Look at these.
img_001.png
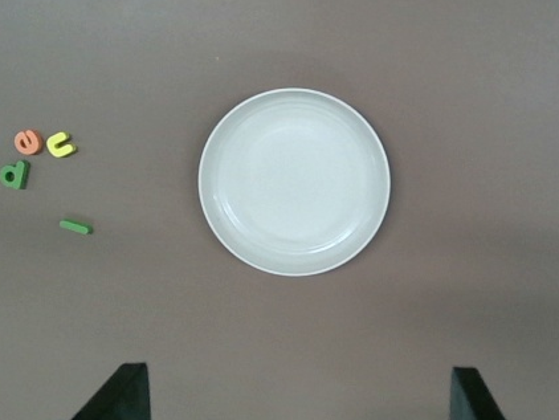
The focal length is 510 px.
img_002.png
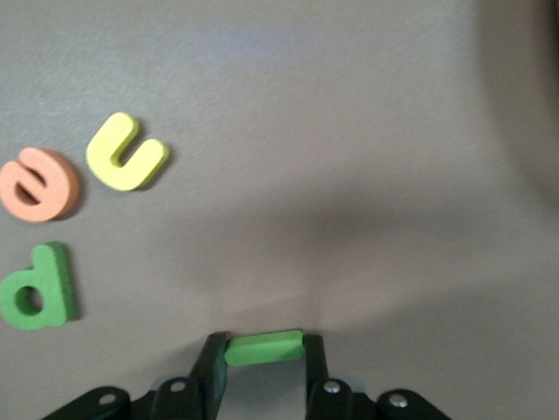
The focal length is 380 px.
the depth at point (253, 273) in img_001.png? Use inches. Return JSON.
{"result_in": 23.2}
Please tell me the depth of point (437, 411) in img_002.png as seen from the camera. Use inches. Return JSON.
{"result_in": 4.0}
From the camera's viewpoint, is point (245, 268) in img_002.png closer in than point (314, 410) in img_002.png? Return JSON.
{"result": false}
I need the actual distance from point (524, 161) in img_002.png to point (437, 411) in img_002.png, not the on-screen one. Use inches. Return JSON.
{"result_in": 4.2}
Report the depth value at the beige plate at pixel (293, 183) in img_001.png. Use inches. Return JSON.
{"result_in": 21.8}
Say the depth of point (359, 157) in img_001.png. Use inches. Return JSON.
{"result_in": 21.0}
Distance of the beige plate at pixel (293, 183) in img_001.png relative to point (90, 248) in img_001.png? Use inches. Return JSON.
{"result_in": 9.6}
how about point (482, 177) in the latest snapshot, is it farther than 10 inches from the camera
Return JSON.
{"result": false}
